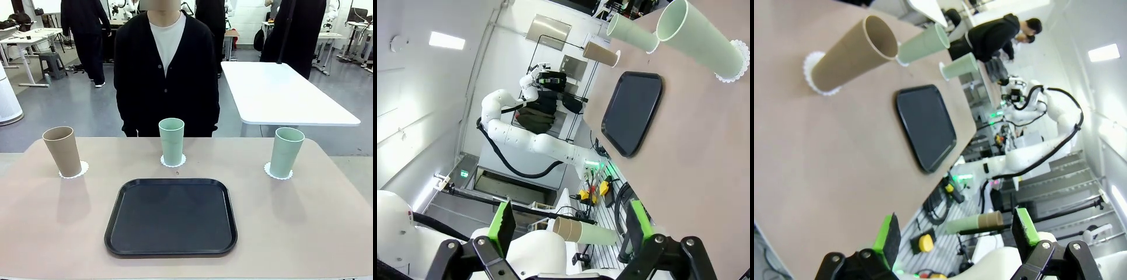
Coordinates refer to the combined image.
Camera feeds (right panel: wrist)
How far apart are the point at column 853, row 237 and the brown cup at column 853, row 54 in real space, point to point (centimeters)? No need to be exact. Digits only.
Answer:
31
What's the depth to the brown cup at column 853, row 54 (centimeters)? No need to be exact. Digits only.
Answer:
28
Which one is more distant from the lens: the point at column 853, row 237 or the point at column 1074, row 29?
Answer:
point at column 1074, row 29
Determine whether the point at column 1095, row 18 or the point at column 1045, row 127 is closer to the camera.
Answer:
point at column 1095, row 18
